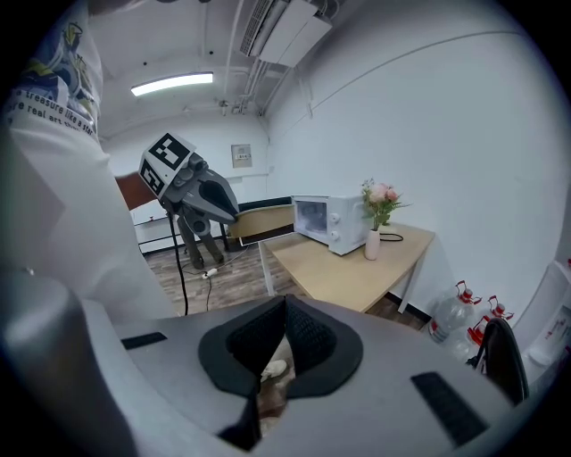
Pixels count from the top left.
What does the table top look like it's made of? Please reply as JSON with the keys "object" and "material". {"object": "table top", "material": "wood"}
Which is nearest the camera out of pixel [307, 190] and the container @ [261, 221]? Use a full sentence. In this photo, of pixel [307, 190] and the container @ [261, 221], the one closer to the camera is the container @ [261, 221].
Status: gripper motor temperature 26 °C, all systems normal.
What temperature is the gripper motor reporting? The gripper motor is reporting 26 °C.
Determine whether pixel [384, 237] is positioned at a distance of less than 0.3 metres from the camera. no
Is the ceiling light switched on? Yes, it's lit.
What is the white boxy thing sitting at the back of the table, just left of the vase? It is a white microwave.
